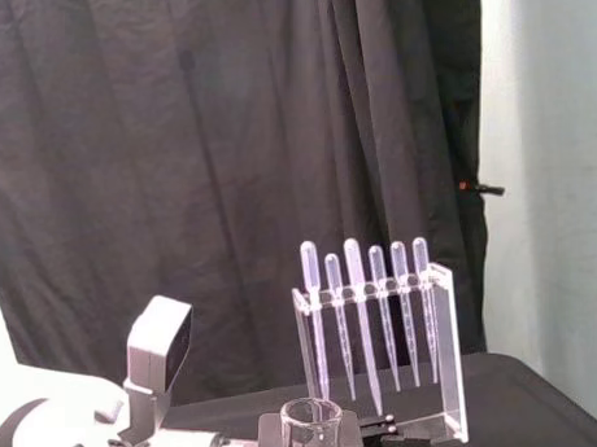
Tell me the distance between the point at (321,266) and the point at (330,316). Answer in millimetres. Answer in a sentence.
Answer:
The direct distance between the point at (321,266) and the point at (330,316) works out to 115 mm.
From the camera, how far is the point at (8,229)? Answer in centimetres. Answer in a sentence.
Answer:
The camera is separated from the point at (8,229) by 128.4 cm.
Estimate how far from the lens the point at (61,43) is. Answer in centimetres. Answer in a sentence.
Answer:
Seen from the camera, the point at (61,43) lies at a depth of 118.6 cm.
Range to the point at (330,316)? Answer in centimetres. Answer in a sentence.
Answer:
The point at (330,316) lies at roughly 113.3 cm from the camera.
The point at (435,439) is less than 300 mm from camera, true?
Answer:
no
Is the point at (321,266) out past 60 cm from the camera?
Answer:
yes
